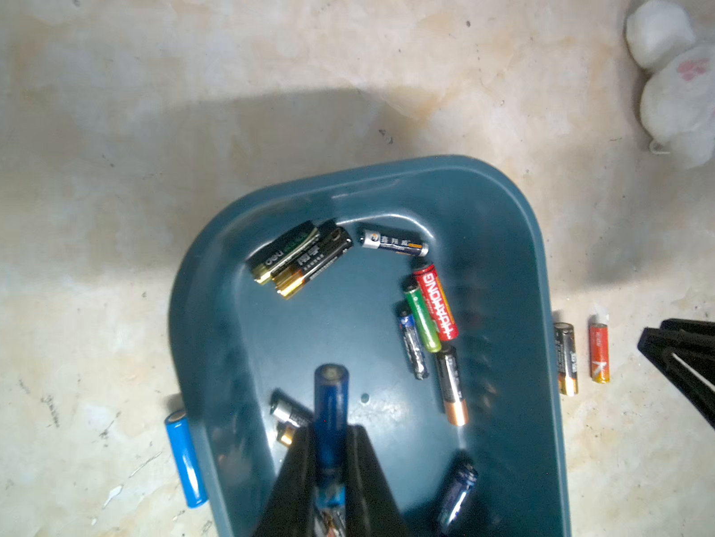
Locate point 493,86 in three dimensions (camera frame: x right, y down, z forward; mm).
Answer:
(90, -113, 205)

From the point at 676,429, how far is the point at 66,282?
18.48 inches

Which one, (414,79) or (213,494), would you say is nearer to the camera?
(213,494)

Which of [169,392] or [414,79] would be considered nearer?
[169,392]

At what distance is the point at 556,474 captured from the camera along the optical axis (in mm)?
156

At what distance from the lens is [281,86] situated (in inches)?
6.54

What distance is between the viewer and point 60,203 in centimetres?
14.0

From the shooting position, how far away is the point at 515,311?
160 mm

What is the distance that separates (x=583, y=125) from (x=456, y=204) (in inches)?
5.76

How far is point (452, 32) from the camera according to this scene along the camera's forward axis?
194 mm

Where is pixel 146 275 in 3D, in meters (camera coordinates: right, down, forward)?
(-0.113, 0.004, 0.153)

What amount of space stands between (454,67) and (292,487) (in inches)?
8.84

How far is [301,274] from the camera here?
0.533 ft

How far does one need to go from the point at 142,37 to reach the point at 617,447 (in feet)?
1.402

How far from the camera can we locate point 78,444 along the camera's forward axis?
151 millimetres

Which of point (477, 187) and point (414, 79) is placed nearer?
point (477, 187)

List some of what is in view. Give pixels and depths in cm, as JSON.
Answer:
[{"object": "bright blue battery", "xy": [184, 457], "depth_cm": 15.5}, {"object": "dark blue battery", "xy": [331, 403], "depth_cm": 8.3}]

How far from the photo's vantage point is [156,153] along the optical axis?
151 mm
